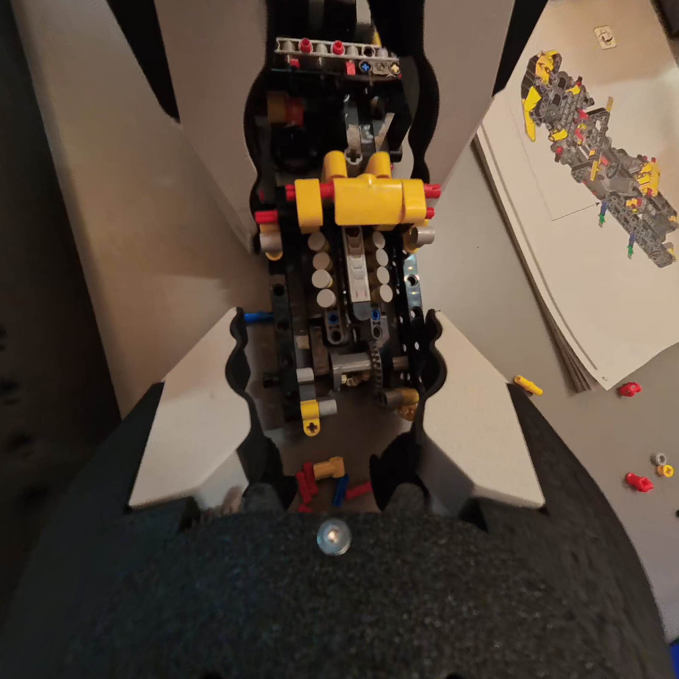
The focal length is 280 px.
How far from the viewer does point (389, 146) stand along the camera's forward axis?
0.158m

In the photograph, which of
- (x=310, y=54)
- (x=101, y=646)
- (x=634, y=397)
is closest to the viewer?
(x=101, y=646)

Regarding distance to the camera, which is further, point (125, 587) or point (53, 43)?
point (53, 43)

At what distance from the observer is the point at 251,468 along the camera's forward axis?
72mm

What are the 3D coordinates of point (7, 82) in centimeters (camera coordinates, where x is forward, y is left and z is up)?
(13.1, 15.2, 11.8)

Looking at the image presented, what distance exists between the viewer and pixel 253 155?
3.85 inches

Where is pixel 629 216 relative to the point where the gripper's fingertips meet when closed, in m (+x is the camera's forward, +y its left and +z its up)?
(0.046, -0.202, 0.070)

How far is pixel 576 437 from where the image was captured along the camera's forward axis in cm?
17.7

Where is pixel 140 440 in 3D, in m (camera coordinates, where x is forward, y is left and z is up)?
(0.071, 0.049, -0.025)

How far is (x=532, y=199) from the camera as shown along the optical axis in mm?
185

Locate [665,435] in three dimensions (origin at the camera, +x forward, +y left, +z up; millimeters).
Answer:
(189, -216, -63)

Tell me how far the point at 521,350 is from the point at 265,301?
0.156 meters

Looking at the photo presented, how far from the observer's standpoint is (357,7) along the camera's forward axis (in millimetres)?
142

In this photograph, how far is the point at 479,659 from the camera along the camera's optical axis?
3.8cm

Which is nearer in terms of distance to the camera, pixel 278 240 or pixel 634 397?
pixel 278 240

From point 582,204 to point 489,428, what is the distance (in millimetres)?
207

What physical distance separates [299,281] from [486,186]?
140 millimetres

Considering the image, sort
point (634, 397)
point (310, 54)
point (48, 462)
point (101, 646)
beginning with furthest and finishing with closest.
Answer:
point (634, 397) > point (310, 54) > point (48, 462) > point (101, 646)

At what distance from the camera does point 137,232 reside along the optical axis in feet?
0.474

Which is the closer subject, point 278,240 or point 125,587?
point 125,587

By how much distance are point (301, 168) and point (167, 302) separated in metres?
0.093

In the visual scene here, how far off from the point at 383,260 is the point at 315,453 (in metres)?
0.103

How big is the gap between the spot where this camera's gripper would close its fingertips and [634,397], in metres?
0.205

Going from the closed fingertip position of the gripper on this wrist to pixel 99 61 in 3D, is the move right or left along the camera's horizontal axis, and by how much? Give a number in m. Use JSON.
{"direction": "left", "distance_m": 0.124}

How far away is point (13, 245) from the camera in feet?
0.389

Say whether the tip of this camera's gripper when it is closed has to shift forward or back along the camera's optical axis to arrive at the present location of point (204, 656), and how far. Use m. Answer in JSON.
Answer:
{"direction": "back", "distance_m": 0.114}

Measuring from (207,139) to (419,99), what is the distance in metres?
0.074
